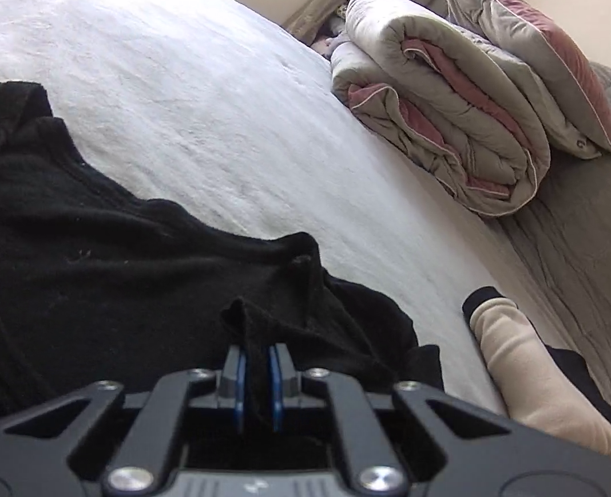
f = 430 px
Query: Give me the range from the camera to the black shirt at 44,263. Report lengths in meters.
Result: 0.126 m.
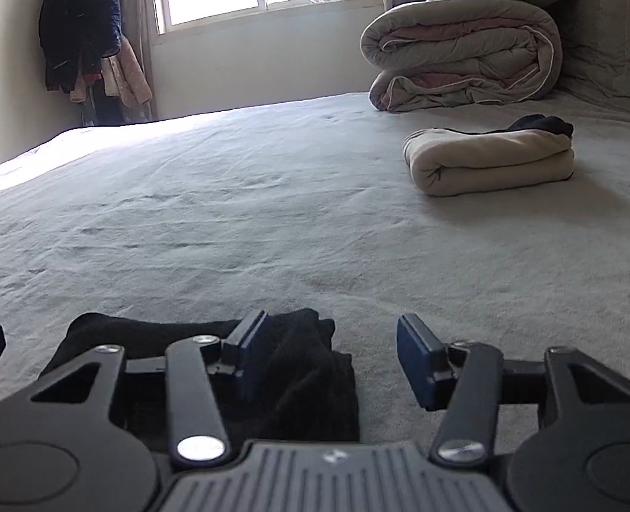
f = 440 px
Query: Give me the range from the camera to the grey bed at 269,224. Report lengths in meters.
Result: 0.460 m.
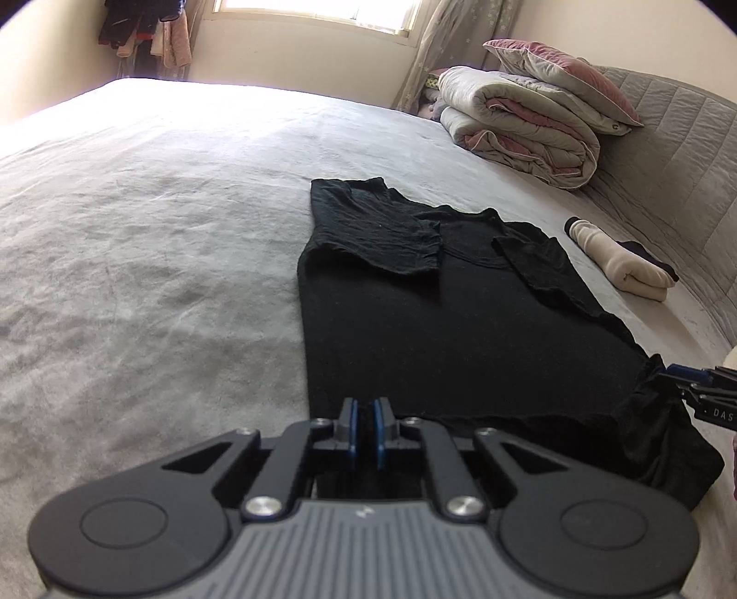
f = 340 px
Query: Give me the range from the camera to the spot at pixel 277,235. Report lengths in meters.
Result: 0.279 m.
